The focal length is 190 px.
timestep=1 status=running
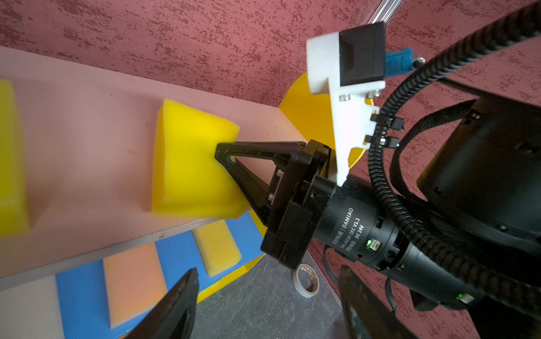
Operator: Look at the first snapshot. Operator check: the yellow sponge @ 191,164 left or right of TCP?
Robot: left
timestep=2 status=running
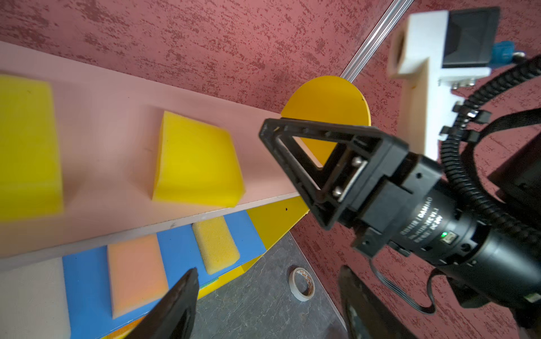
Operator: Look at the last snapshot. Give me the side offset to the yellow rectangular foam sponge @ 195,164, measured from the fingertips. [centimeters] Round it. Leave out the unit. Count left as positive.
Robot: 6
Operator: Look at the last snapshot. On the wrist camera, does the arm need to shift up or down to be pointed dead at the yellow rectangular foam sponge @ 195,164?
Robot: up
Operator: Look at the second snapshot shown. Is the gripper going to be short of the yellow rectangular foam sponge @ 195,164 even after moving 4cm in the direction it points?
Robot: yes
